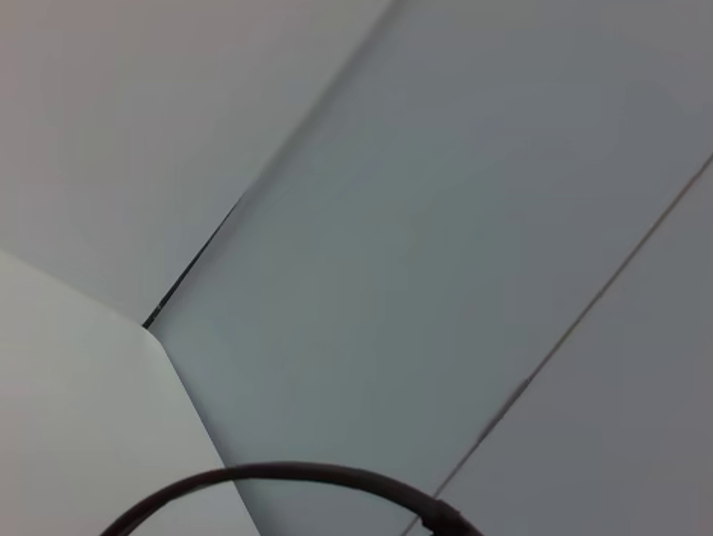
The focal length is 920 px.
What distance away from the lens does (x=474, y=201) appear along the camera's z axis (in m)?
0.65

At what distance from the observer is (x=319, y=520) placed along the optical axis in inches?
24.02

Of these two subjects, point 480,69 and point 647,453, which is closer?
point 647,453

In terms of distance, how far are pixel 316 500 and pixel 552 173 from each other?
0.881 ft

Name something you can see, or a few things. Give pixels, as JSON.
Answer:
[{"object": "handle", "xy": [281, 476]}]

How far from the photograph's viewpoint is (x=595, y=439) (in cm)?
49.9

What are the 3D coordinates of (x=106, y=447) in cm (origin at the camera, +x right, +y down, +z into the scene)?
(-15.9, 11.4, 57.8)

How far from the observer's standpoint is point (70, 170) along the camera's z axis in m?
0.76

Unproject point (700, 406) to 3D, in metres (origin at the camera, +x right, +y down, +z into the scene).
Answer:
(0.171, 0.069, 0.466)

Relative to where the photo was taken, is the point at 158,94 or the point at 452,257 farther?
the point at 158,94

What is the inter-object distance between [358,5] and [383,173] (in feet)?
0.57

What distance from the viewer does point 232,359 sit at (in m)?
0.75

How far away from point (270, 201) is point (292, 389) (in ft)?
0.67

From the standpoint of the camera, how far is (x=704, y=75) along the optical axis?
0.56m

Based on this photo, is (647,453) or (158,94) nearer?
(647,453)

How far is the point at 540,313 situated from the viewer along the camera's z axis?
564 mm

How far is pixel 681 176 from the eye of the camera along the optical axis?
54.1 centimetres

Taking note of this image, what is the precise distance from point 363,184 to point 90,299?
0.899 feet
